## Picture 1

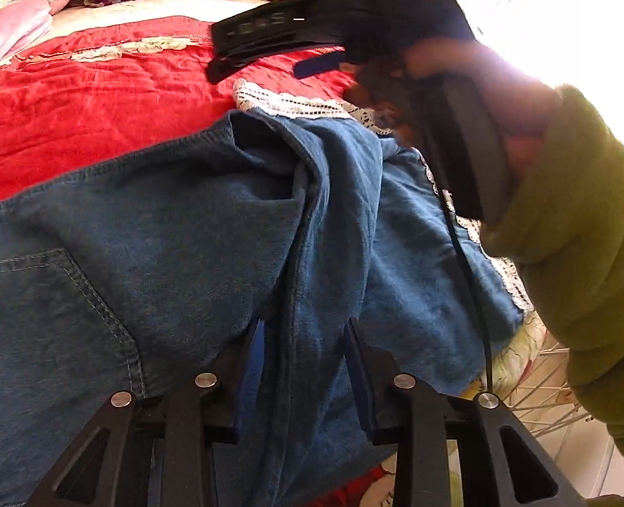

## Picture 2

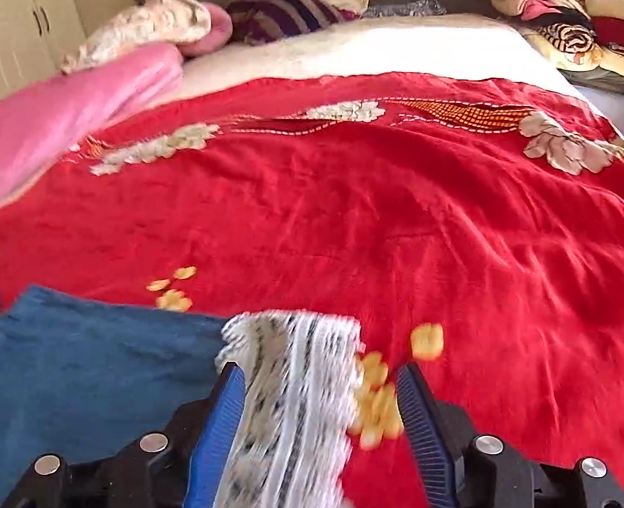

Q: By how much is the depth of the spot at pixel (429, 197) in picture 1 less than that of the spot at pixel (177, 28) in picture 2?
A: 89.2 centimeters
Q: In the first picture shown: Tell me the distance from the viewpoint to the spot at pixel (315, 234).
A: 14.2 centimeters
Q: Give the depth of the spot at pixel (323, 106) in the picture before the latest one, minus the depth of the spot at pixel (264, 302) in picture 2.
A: 5.7 centimeters
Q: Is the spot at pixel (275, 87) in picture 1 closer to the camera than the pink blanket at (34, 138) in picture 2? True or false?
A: True
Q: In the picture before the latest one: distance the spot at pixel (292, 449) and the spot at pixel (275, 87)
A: 34.3 centimeters
